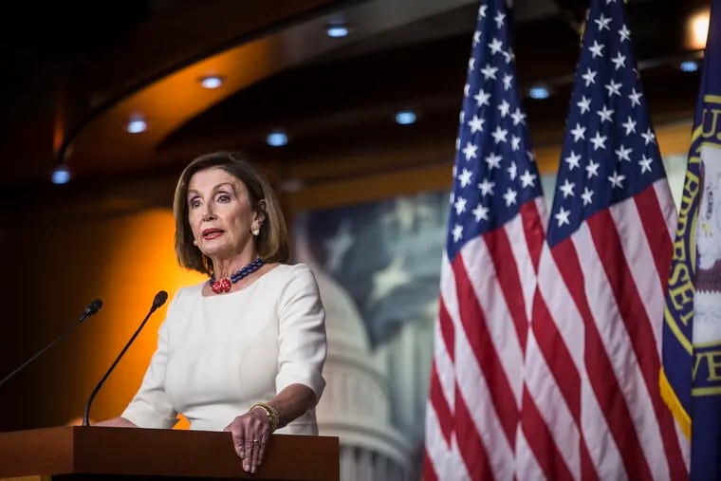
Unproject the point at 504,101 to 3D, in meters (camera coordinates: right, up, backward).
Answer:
(0.52, 0.50, -8.33)

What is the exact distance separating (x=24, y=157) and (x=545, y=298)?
7.37 m

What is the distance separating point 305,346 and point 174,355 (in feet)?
1.57

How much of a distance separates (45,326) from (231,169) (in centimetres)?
875

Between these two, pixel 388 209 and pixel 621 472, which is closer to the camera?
pixel 621 472

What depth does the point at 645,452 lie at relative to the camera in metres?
7.41

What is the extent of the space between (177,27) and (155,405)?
17.0 ft

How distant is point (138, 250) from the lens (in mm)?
11406

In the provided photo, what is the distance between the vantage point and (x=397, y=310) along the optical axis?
41.6 feet

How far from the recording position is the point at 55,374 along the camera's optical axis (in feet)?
43.5

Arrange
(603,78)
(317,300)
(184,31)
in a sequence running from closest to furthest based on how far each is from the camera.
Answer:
1. (317,300)
2. (603,78)
3. (184,31)

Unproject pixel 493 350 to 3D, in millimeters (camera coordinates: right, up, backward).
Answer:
(462, -381, -7996)

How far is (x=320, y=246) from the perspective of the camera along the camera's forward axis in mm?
13234

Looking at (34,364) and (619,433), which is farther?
(34,364)

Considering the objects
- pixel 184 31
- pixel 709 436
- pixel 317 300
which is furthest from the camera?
pixel 184 31

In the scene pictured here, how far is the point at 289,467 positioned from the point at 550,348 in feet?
9.96

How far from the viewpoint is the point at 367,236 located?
13.0 metres

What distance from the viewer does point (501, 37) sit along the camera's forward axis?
8.45 metres

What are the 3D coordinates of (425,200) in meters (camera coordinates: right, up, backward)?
(0.36, 0.22, -12.77)

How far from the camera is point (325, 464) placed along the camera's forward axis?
16.0 feet

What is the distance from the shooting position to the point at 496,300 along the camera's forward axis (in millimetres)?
8055

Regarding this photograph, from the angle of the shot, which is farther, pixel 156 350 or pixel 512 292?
pixel 512 292

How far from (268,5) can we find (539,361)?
109 inches
